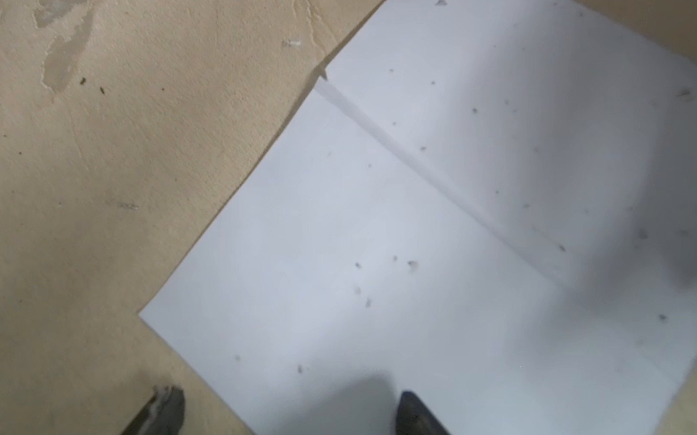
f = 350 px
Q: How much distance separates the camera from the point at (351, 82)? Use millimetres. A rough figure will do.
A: around 121 millimeters
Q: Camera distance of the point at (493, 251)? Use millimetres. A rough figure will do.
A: around 114 millimeters
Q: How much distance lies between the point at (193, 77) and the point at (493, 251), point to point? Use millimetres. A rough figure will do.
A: around 111 millimeters
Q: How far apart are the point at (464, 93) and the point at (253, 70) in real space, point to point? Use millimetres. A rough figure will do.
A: around 71 millimeters
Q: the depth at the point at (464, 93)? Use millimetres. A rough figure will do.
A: around 124 millimeters
